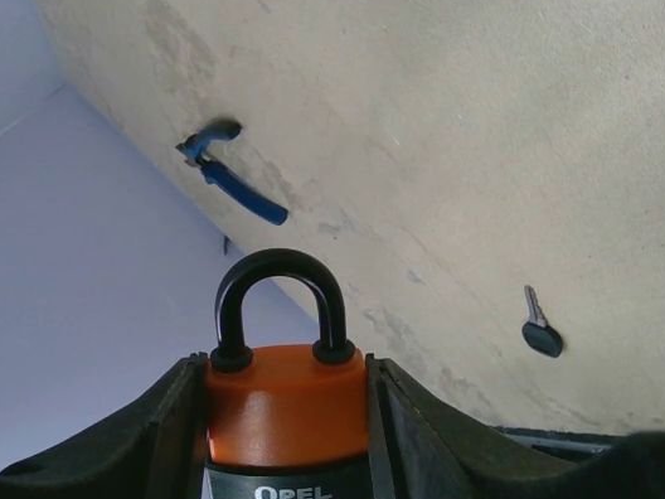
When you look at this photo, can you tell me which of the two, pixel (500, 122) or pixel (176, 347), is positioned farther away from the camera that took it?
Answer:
Pixel (176, 347).
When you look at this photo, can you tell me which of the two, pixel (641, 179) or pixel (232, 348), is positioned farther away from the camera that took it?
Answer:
Pixel (641, 179).
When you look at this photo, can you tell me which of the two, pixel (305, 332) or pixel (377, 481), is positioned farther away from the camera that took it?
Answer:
Pixel (305, 332).
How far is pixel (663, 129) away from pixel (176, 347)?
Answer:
660 mm.
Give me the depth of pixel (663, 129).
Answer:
210 mm.
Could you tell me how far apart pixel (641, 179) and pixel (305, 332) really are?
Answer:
603 mm.
